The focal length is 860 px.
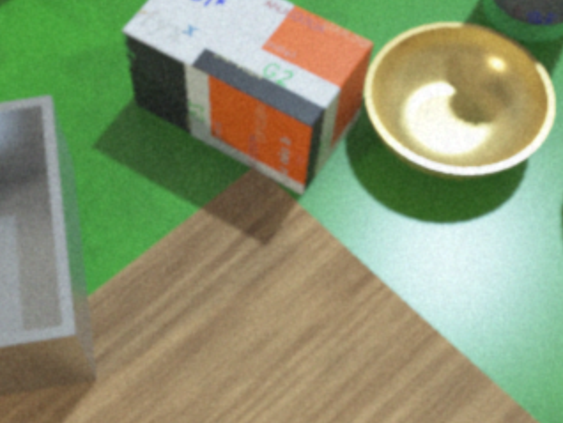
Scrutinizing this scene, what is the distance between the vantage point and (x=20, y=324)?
464 millimetres

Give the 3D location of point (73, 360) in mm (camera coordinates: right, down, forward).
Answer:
(-105, 75, 422)

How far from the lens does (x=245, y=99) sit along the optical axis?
472mm

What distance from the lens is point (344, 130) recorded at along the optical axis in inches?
20.80

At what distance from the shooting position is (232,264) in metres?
0.492

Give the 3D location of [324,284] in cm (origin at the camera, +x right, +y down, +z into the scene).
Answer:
(2.4, 4.1, 48.8)

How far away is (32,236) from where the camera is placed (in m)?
0.492

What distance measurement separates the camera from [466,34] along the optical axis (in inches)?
21.56

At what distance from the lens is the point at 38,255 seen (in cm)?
48.6

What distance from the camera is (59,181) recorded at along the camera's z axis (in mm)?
436

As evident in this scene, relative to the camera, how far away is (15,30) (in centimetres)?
57.2
